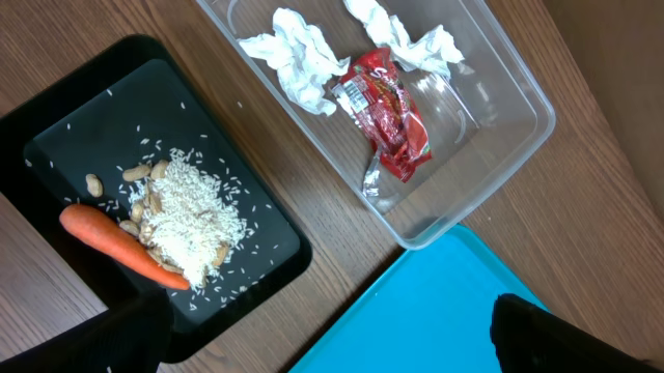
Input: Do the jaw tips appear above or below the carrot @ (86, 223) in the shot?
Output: below
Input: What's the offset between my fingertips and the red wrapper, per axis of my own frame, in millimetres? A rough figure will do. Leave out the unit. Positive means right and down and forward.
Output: 39, -6, 282
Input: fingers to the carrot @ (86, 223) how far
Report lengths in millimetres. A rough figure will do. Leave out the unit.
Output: 311
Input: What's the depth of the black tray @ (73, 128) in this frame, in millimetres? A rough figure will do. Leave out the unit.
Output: 323
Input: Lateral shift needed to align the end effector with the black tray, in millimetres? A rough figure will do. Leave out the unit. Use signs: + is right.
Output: -253
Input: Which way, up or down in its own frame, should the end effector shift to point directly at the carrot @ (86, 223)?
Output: down
